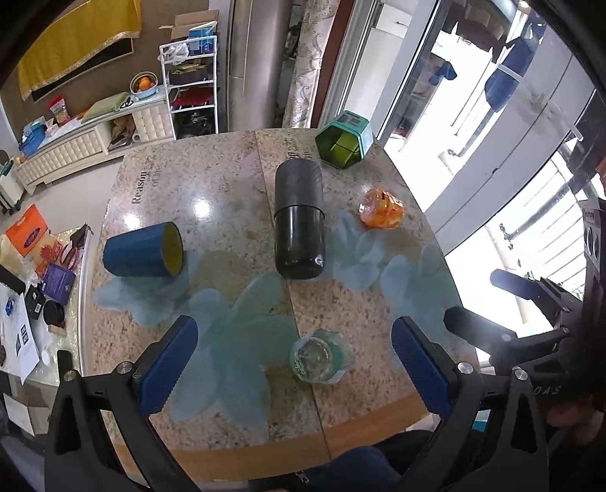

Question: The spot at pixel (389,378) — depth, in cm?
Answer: That's 28.1 centimeters.

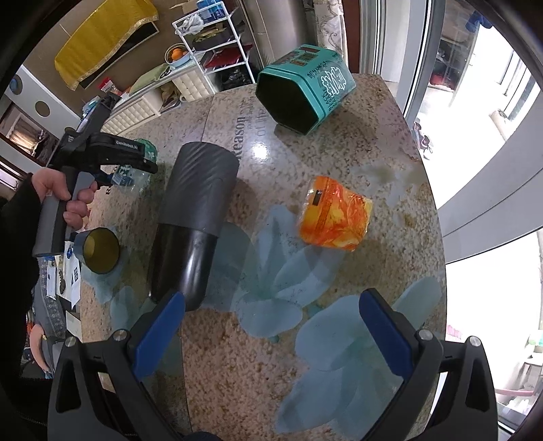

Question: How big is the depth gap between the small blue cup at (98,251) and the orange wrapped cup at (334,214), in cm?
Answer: My estimate is 8.3 centimeters.

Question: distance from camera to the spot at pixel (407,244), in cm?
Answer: Around 19.4 centimeters.

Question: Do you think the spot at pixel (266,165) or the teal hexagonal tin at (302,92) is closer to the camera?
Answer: The nearer one is the teal hexagonal tin at (302,92).

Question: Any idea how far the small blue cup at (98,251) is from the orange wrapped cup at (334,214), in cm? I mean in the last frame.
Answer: Straight line: 33.6 centimeters.

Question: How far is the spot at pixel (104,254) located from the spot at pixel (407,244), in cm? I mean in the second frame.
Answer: It's about 42.2 centimeters.

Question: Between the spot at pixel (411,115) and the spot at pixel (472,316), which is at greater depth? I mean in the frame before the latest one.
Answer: I think the spot at pixel (411,115).

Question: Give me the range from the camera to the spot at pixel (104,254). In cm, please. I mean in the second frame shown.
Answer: It's 25.2 centimeters away.

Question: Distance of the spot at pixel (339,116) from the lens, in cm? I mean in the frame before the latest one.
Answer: Depth: 39.6 centimeters.

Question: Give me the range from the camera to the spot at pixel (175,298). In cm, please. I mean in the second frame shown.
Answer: 9.8 centimeters.

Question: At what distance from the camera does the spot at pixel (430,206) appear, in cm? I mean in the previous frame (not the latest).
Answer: It's 70.6 centimeters away.

